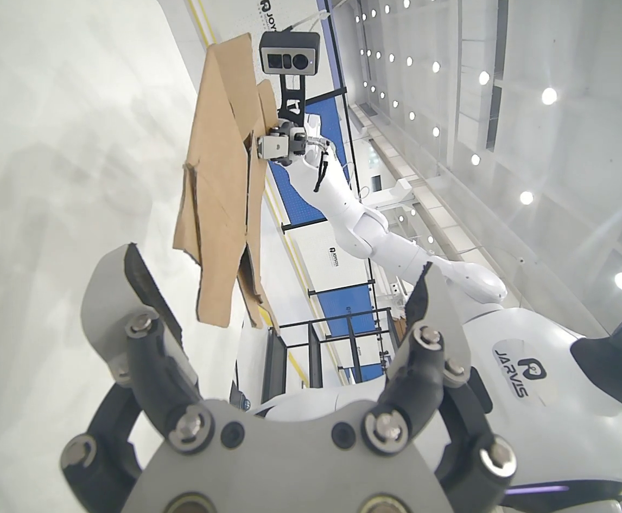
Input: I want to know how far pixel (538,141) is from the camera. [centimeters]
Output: Approx. 334.1 cm.
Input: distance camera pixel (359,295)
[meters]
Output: Approx. 3.911 m.
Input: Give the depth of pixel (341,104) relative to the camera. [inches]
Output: Approx. 105.4 in.
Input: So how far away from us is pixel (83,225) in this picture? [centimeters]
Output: Approx. 22.9 cm.
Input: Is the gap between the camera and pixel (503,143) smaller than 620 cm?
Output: Yes.
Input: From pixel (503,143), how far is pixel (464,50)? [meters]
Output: Approx. 1.603 m.
